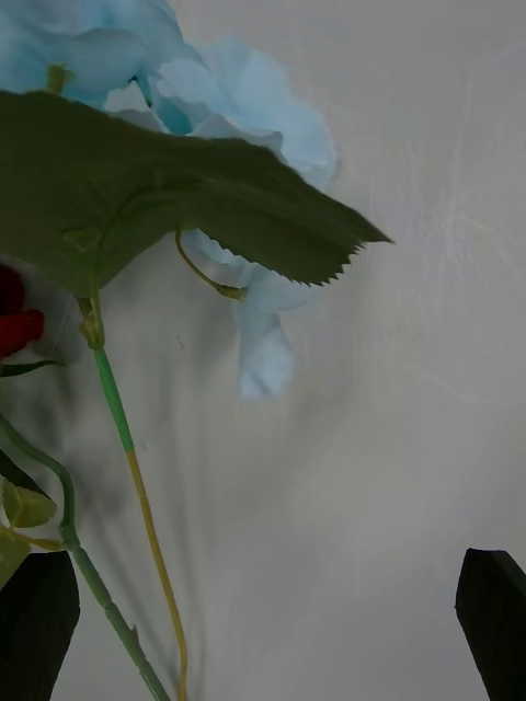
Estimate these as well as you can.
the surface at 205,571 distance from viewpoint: 0.20 m
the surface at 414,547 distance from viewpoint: 0.19 m
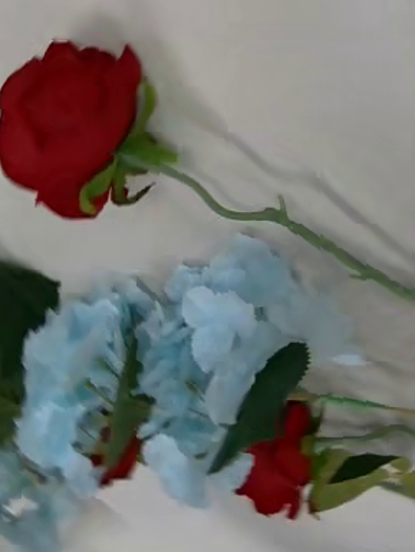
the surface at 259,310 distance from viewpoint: 0.32 m
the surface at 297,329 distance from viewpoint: 0.31 m
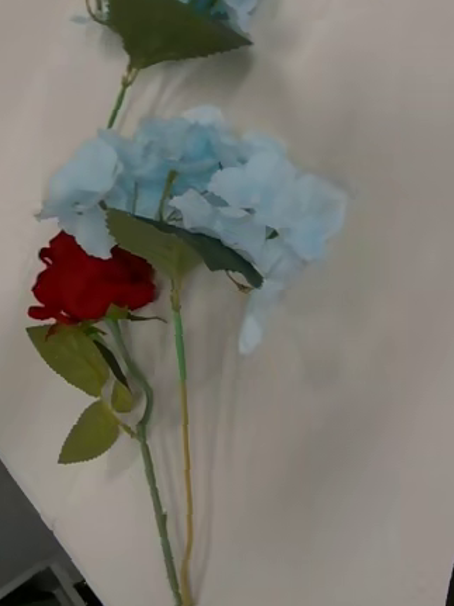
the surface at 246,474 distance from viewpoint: 0.34 m
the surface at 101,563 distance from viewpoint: 0.41 m
